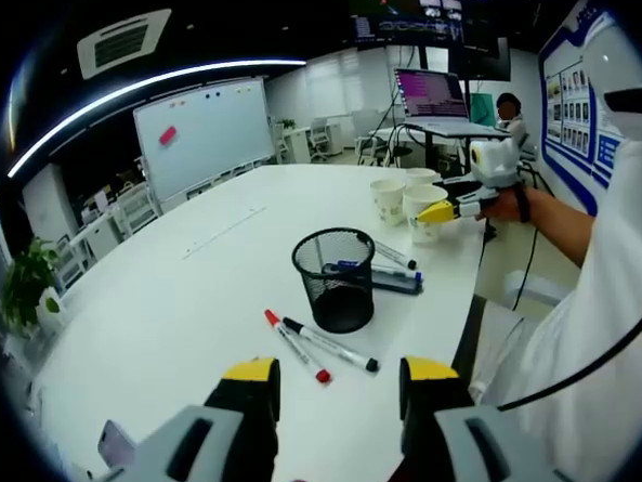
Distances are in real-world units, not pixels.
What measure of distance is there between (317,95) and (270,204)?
562.2cm

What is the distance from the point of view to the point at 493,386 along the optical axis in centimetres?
19.3

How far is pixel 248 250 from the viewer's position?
18.70 inches

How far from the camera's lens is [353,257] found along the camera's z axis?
285mm

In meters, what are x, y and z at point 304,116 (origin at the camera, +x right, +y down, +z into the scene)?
(-0.496, -3.383, 5.537)

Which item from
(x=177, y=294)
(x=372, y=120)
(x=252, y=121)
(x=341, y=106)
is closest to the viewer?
(x=177, y=294)

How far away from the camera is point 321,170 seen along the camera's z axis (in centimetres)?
95.9

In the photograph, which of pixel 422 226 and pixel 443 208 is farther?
pixel 422 226

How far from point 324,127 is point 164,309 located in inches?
197.36

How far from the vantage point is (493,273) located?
3.983ft

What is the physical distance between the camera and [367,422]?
161mm

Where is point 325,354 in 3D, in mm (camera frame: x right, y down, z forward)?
(3, 130, 239)

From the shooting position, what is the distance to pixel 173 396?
0.652 ft

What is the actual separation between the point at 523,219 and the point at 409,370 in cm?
36.9

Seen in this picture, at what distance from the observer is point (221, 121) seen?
3.996 ft

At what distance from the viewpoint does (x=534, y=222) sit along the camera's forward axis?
0.264m

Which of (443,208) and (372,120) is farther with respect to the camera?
(372,120)

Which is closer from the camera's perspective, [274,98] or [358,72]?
[358,72]

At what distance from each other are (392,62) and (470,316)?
17.123ft

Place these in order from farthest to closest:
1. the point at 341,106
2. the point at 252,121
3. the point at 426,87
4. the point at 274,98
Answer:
the point at 274,98, the point at 341,106, the point at 252,121, the point at 426,87

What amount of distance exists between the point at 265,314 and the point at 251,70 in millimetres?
6516

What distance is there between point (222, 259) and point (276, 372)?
41.8 cm

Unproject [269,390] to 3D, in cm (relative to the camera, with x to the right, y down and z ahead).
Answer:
(-2.3, 6.1, 7.7)
